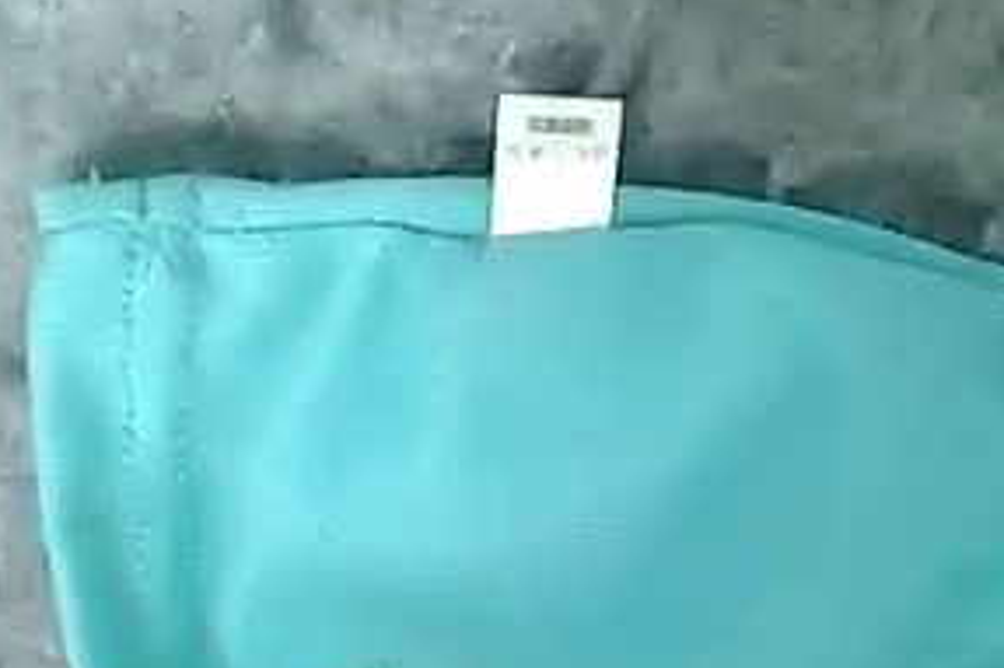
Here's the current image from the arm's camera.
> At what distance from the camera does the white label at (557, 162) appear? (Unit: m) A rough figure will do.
about 0.17 m
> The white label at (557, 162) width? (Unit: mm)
about 13 mm
